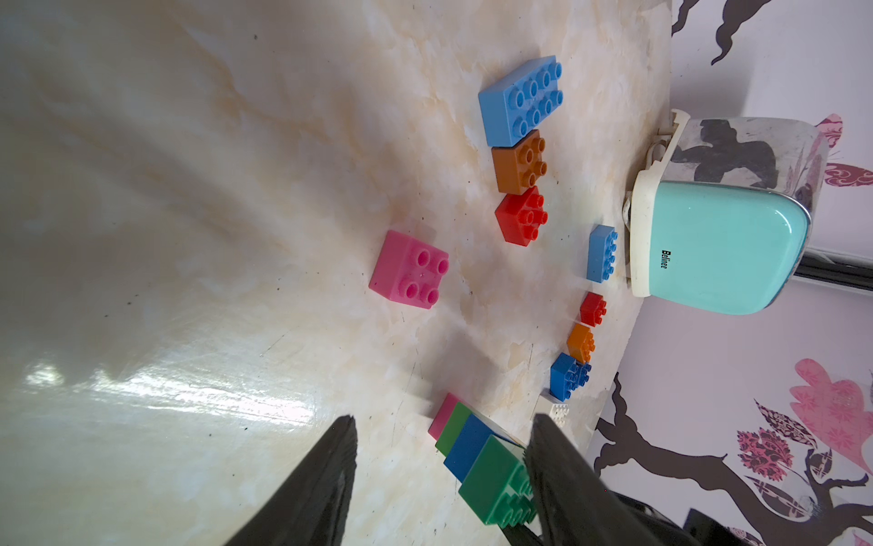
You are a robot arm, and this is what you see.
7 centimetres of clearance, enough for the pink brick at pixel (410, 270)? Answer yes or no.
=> yes
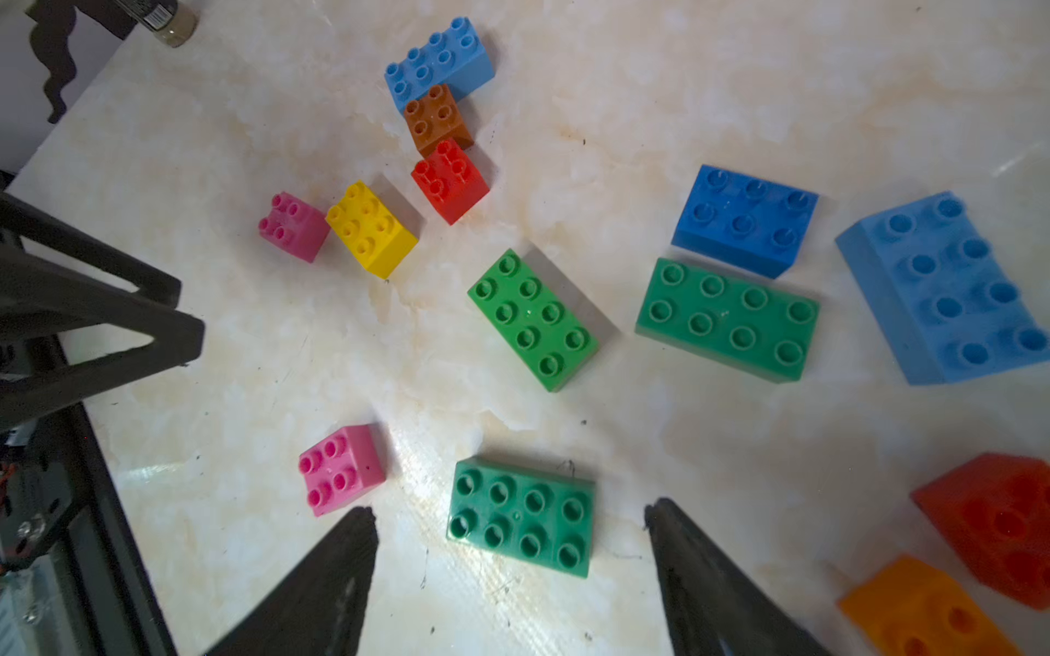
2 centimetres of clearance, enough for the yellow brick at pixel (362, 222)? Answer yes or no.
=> no
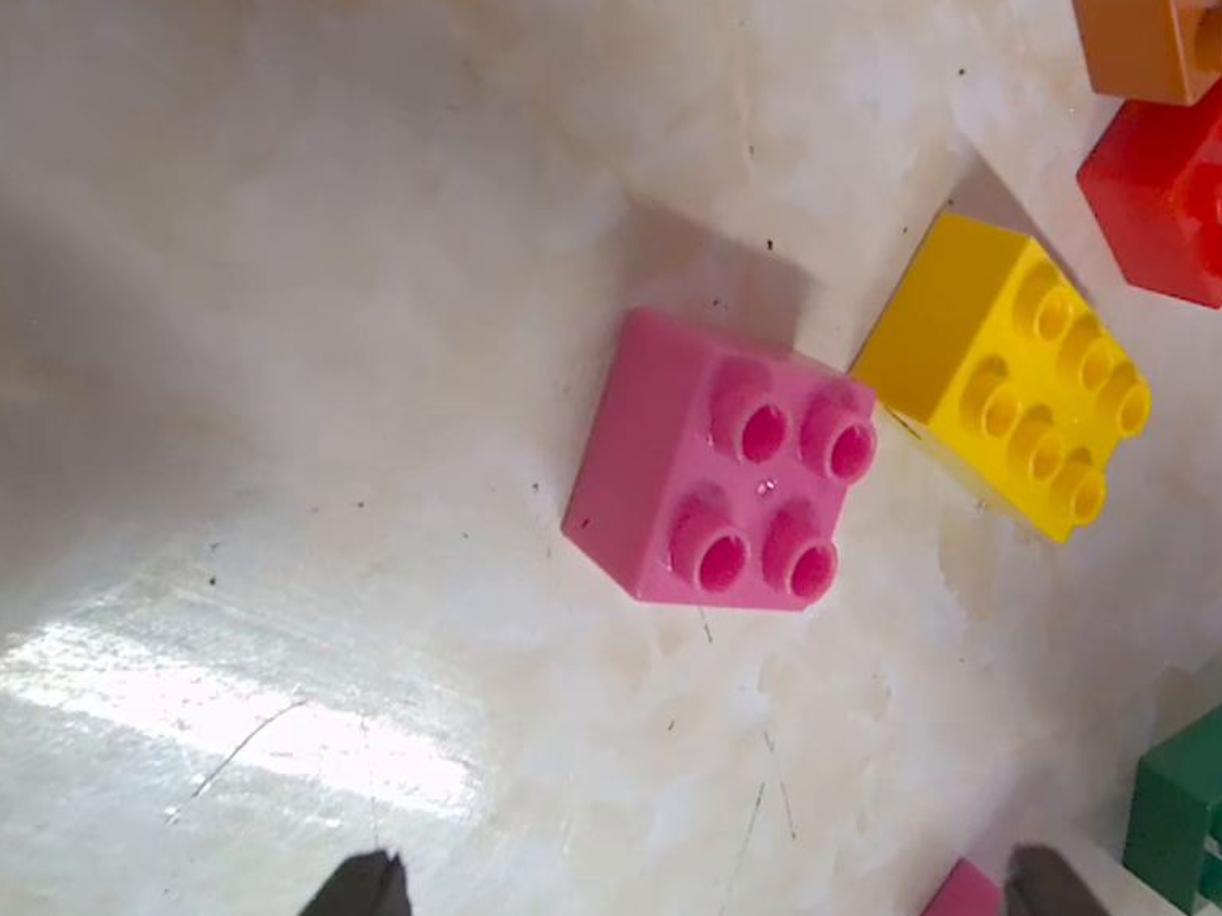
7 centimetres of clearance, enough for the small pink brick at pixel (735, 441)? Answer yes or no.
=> yes
